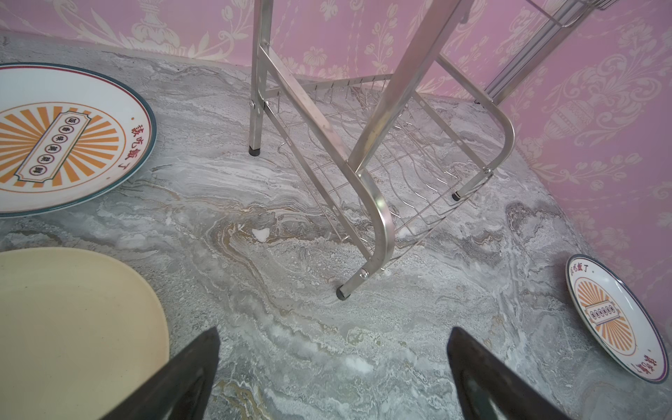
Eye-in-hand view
Is the strip of image to the left of the cream plate at [85, 328] wider than the strip to its right? No.
Mirror this picture across its horizontal midline: is the cream plate at [85, 328] now left or right of centre? Left.
